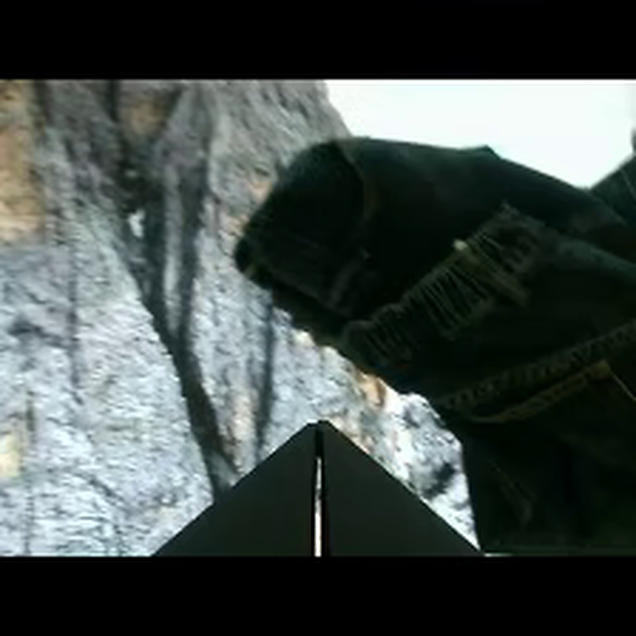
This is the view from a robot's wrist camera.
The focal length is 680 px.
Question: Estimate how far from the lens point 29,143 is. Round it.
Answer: ~0.65 m.

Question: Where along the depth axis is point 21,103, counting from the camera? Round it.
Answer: ~0.66 m.

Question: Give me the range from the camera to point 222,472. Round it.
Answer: ~0.59 m.

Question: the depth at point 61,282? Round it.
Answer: ~0.62 m.

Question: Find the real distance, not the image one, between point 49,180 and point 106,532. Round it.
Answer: ~0.33 m.

